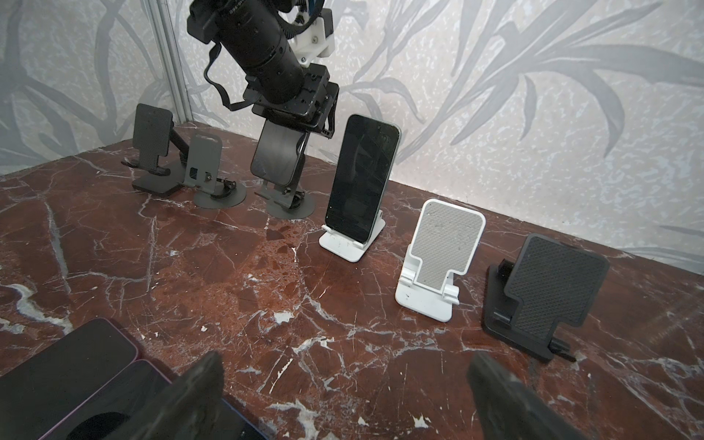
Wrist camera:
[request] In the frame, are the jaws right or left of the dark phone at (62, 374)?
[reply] Right
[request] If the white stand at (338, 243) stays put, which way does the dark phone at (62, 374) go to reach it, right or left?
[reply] Right
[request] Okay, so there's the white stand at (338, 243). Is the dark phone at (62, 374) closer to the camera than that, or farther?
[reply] Closer
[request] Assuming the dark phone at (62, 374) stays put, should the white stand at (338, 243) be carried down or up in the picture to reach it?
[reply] Down
